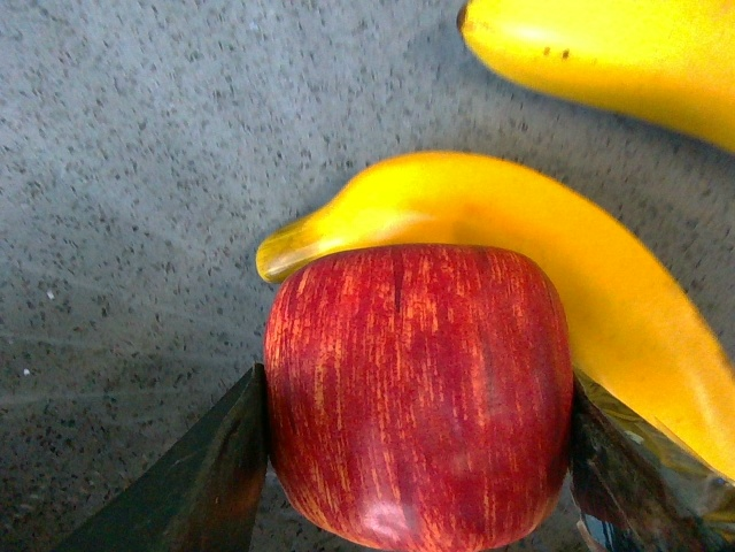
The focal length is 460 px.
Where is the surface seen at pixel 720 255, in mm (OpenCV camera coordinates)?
(119, -9, 153)

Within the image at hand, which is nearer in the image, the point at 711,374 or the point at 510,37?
the point at 711,374

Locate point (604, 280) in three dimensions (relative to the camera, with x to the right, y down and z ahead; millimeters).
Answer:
(59, -1, 113)

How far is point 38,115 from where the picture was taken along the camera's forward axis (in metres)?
0.183

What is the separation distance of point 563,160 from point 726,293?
0.069 metres

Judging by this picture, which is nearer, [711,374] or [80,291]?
[711,374]

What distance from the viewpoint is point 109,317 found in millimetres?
161

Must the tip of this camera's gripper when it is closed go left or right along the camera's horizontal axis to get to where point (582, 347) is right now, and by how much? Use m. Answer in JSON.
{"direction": "right", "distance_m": 0.046}

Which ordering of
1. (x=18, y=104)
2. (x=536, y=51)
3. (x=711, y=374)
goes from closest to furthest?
1. (x=711, y=374)
2. (x=536, y=51)
3. (x=18, y=104)

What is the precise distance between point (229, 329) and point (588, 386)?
0.114 metres

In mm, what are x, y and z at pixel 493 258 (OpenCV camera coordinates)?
(25, -5, 89)

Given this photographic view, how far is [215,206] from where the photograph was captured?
0.551ft

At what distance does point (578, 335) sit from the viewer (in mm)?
115

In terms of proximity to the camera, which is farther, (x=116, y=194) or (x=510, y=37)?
(x=116, y=194)

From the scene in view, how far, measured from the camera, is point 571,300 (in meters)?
0.115

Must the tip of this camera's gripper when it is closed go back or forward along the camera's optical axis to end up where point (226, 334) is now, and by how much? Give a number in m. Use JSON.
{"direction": "forward", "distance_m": 0.056}

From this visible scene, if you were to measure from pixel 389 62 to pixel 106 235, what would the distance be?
12.6cm

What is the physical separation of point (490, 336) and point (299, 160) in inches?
4.56

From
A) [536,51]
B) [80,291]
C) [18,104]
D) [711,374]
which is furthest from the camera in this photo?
[18,104]

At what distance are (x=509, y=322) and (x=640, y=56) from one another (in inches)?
4.17

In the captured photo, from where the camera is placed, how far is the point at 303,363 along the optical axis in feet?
0.280

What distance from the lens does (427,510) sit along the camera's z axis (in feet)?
0.252

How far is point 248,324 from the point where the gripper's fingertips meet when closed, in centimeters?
7.5

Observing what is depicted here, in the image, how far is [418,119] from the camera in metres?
0.171

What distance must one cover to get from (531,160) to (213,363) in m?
0.132

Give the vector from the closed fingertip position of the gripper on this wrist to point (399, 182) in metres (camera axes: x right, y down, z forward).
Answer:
(0.000, -0.050, 0.030)

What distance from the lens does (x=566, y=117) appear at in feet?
0.548
